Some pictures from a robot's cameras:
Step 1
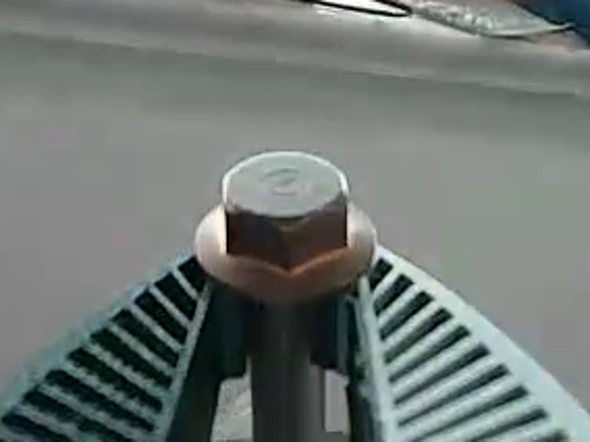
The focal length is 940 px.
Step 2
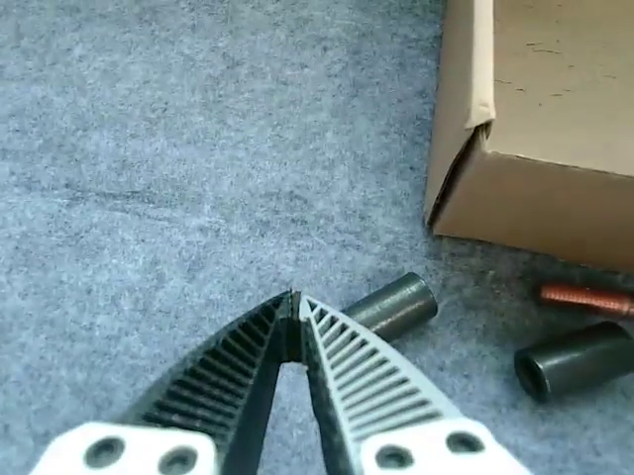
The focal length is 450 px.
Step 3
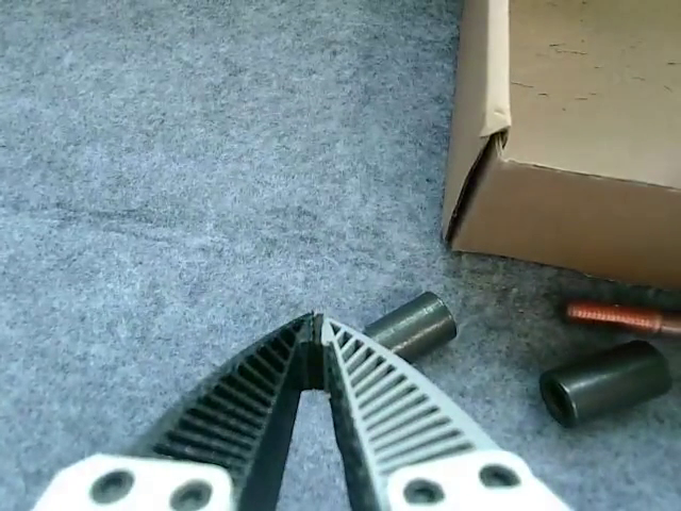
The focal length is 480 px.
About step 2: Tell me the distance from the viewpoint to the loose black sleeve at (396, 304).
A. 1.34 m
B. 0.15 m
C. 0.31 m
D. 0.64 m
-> B
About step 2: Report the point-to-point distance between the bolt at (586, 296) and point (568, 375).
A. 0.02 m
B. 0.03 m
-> B
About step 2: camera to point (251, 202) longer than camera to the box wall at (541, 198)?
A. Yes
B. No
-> A
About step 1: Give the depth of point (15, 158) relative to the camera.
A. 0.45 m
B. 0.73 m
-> A
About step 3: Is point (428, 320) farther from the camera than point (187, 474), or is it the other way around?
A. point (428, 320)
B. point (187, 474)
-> A
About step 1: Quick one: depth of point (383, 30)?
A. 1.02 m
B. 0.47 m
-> B
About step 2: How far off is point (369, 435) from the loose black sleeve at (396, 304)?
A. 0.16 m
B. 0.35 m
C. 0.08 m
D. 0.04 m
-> C
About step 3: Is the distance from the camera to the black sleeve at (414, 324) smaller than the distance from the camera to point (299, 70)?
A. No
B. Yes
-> B
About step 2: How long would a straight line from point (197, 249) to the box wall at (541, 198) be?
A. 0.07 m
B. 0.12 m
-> B
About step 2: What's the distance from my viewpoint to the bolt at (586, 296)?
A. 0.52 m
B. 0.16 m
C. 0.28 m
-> B
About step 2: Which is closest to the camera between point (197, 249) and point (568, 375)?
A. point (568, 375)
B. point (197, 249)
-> A
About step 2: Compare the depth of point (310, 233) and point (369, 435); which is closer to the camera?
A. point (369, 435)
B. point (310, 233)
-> A
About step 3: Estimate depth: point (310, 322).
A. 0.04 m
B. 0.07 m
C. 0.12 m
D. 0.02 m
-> C
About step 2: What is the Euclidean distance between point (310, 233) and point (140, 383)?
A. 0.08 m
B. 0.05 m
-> A
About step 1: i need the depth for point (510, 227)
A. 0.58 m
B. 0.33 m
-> A
